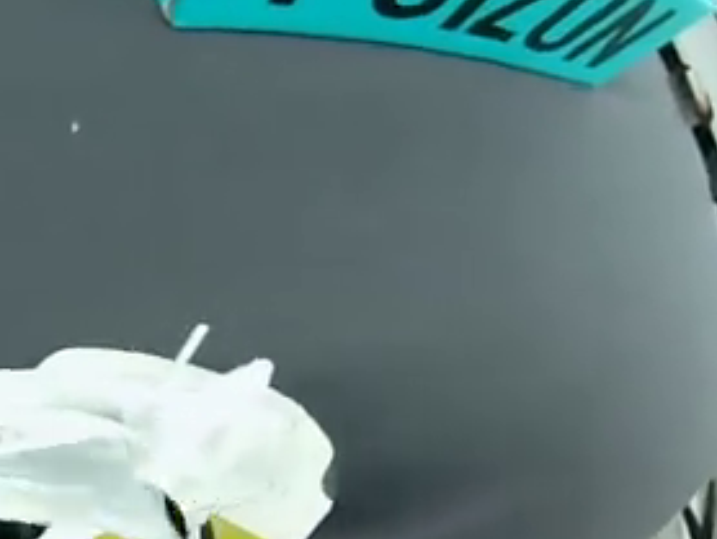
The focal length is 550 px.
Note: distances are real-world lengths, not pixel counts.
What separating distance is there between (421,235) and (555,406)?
0.15m

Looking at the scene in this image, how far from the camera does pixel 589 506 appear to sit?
0.35 m

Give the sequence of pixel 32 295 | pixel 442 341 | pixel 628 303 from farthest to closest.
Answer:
1. pixel 628 303
2. pixel 442 341
3. pixel 32 295

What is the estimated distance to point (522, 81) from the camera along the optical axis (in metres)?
0.41

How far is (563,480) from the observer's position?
337 mm

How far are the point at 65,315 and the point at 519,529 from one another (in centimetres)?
29.2

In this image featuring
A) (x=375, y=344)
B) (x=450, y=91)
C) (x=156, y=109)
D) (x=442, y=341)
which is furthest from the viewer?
(x=450, y=91)

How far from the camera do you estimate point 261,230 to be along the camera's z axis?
261mm

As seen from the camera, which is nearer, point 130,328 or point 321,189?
point 130,328

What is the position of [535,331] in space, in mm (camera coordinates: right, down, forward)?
(118, 37, 344)

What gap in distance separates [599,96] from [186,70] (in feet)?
1.28

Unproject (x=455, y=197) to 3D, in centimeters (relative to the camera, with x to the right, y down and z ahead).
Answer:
(6.1, -4.4, 33.2)

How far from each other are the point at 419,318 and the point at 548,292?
4.59 inches

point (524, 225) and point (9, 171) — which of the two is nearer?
point (9, 171)

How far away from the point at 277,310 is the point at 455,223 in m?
0.13

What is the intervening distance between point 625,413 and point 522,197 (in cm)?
18.6

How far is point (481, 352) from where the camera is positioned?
0.32 meters

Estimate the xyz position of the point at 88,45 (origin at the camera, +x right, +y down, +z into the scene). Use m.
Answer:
(-0.129, -0.120, 0.240)

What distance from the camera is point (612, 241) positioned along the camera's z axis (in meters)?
0.42

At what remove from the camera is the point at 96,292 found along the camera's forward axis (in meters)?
0.21

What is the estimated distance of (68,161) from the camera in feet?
0.73

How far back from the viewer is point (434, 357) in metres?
0.30

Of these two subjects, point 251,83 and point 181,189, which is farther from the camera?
point 251,83
